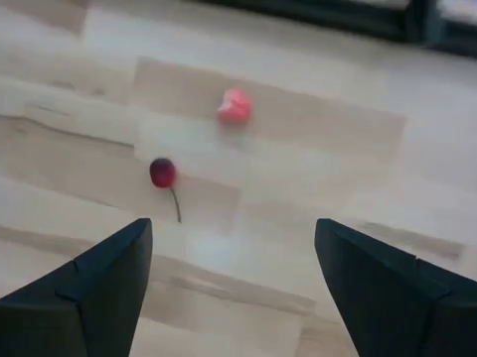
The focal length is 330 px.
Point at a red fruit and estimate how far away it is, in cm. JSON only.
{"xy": [161, 167], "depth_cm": 26.0}
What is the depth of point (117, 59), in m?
0.274
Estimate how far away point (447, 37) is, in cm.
22.9
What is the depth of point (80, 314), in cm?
5.8
